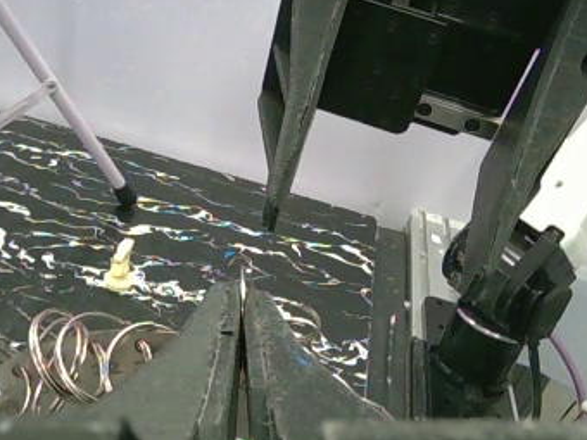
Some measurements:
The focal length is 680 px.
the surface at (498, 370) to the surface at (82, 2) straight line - 58.9 centimetres
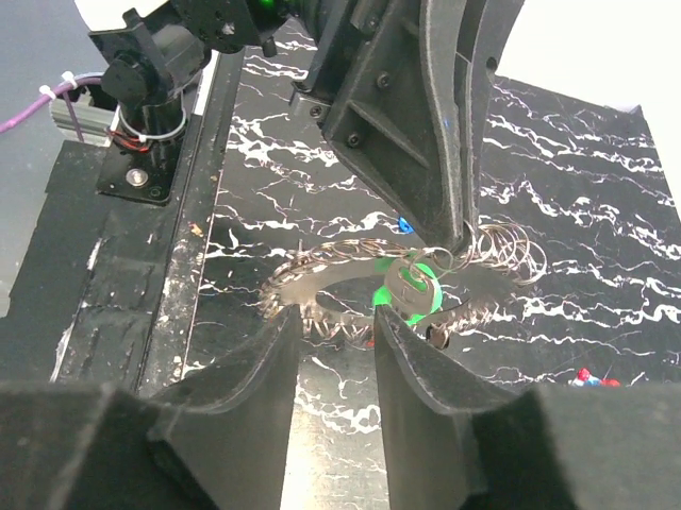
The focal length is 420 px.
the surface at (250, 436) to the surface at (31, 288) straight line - 39.2 centimetres
